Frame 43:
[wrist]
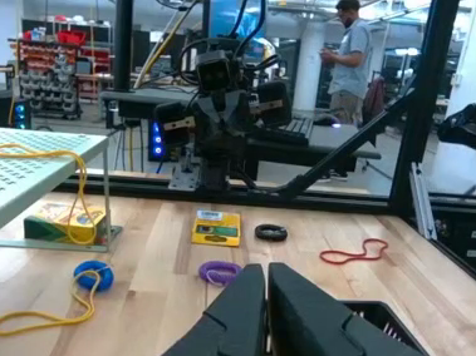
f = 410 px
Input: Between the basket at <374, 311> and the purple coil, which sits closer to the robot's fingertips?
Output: basket
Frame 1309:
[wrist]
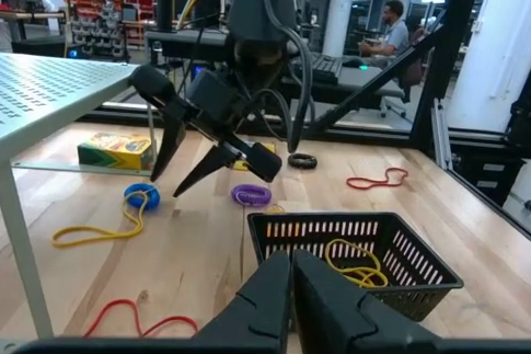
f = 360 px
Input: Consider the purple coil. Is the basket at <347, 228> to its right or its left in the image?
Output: right
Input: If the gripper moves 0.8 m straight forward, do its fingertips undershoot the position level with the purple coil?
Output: nope
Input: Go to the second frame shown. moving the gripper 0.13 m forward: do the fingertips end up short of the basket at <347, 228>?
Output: yep
